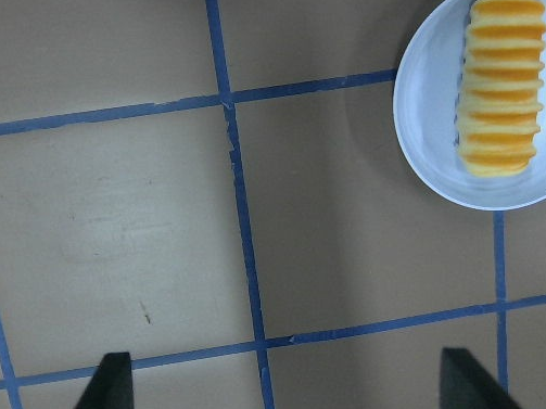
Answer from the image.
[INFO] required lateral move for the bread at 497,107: Right
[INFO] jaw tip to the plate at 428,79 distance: 35.5 cm
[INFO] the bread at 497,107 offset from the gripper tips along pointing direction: 26.5 cm
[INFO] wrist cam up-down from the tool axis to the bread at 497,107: Up: 8.7 cm
